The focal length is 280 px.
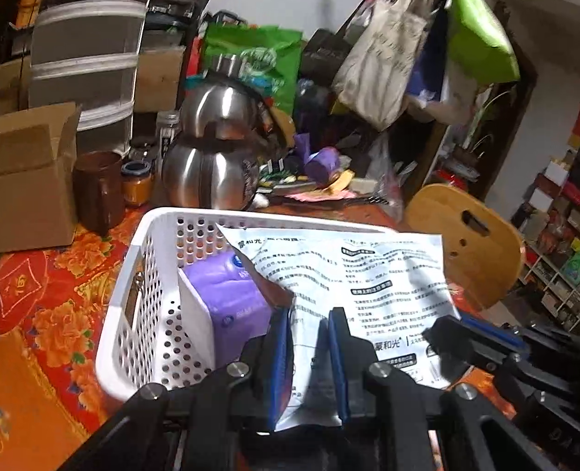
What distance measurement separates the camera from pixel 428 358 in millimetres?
130

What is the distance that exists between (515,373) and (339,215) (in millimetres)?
548

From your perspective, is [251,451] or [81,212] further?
[81,212]

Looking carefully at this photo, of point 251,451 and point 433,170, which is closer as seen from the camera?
point 251,451

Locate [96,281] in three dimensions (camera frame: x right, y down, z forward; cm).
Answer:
(-27.3, 6.2, 32.7)

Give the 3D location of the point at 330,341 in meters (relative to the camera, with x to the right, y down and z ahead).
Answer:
(0.015, 0.040, 0.102)

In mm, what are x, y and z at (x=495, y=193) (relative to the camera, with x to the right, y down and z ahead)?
(2327, -492, 2585)

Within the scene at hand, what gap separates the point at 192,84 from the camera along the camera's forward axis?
0.876 meters

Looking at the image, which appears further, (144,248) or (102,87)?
(102,87)

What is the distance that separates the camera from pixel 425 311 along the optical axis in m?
0.145

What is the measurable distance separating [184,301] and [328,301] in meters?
0.170

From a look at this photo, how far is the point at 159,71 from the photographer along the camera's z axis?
0.722 meters

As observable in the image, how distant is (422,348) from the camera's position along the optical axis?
0.133 meters

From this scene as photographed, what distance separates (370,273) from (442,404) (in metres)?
0.099

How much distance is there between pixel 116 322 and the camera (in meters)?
0.166

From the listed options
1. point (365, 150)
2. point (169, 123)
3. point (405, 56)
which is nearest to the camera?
point (169, 123)

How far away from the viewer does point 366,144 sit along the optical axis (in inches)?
36.99

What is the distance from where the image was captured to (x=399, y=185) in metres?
0.959

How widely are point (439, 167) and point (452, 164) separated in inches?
5.71

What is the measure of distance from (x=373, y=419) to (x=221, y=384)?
45mm

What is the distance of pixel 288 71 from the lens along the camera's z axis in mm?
970

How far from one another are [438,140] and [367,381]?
2.363 metres

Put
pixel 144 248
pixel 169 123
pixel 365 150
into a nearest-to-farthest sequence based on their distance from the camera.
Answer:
pixel 144 248
pixel 169 123
pixel 365 150
